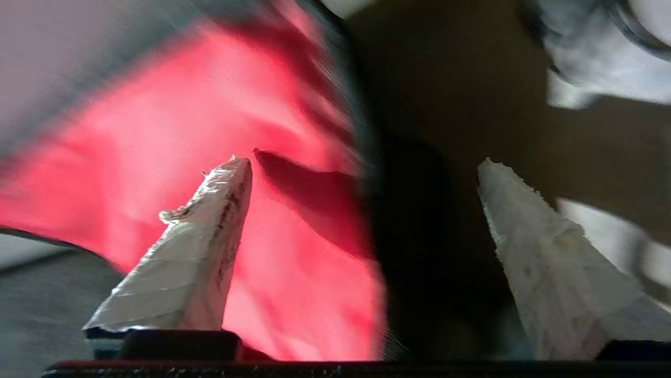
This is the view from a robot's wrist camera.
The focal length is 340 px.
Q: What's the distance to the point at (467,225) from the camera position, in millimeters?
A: 231 mm
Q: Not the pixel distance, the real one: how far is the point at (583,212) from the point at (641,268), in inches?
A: 1.6 in
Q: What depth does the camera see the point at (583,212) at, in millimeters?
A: 196 mm
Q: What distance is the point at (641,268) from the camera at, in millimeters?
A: 186 mm
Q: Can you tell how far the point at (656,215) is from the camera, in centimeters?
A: 17.4 cm
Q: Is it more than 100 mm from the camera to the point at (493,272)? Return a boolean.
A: true
